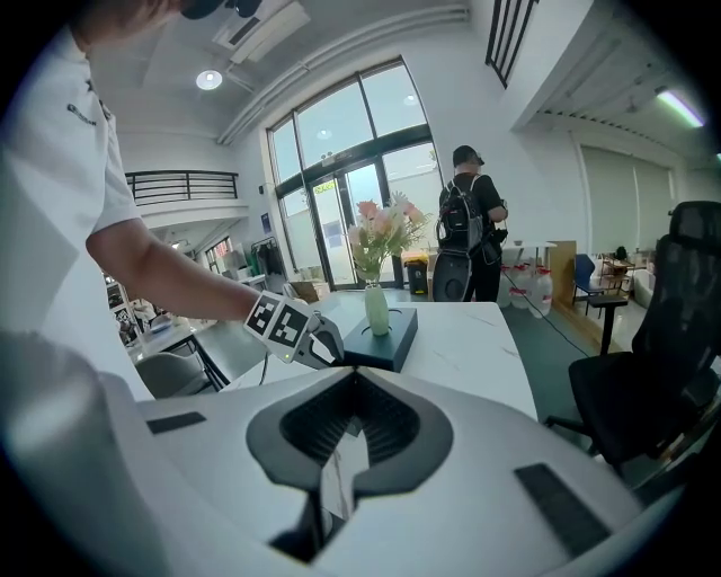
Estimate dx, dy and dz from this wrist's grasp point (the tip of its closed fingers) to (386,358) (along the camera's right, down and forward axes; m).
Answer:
(0.066, 0.098, 0.224)

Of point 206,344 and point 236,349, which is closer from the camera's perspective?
point 236,349

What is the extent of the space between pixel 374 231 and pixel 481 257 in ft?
3.60

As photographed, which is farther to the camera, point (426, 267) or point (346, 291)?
point (346, 291)

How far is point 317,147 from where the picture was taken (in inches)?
116.06

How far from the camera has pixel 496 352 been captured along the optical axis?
33.5 centimetres

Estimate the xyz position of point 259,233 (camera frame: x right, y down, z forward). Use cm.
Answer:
(-255.4, -133.9, 398.2)

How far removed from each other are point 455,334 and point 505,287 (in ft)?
6.68

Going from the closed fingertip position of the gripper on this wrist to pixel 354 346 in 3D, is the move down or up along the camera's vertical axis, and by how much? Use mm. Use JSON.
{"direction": "down", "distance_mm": 94}

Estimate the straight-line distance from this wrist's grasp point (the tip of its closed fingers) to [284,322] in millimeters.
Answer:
144

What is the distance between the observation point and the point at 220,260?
4508 mm

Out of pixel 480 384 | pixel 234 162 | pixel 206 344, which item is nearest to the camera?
pixel 480 384

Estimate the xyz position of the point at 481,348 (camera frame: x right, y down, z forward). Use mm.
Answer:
(315, 162, 364)

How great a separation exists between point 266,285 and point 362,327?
3.71 metres

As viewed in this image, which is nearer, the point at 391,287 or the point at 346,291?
the point at 391,287

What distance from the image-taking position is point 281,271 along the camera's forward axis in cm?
390.9

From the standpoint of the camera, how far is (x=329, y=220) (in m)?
3.42

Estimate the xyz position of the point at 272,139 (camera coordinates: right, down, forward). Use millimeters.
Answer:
(-2183, -3722, 3269)

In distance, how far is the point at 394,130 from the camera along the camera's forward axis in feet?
7.61

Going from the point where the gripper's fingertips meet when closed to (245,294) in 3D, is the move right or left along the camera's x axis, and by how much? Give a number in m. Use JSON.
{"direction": "left", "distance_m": 0.193}

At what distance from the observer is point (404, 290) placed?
3.15 m

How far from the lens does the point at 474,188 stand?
958mm

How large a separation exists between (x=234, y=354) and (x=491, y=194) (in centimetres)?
328.9

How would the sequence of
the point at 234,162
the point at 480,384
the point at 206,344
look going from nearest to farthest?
the point at 480,384
the point at 206,344
the point at 234,162

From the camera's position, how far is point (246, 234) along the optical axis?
13.849 feet

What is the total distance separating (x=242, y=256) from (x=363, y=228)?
4847 mm

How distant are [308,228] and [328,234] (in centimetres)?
56.4
